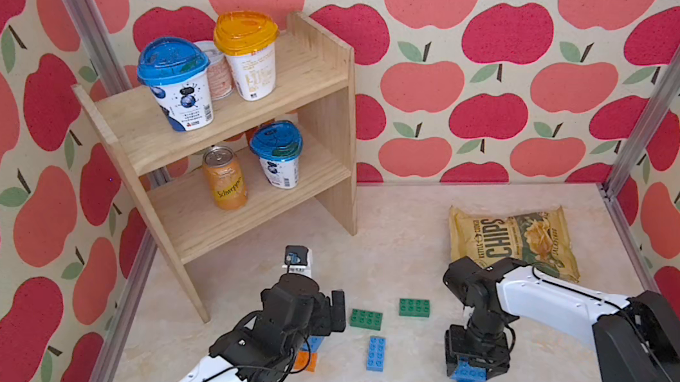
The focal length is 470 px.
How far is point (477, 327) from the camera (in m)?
0.785
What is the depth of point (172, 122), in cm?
69.2
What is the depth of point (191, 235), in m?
0.864
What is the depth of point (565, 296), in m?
0.589
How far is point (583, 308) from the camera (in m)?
0.553
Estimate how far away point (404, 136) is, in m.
1.173
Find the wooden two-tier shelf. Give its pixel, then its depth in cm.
(316, 97), 78.5 cm
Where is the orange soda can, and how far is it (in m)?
(224, 174), 0.818 m
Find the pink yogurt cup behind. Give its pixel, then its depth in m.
(224, 89), 0.760 m
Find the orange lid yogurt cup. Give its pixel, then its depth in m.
(254, 76), 0.722 m
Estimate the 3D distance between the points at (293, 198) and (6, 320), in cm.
50.1
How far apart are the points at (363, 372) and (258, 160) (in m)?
0.456
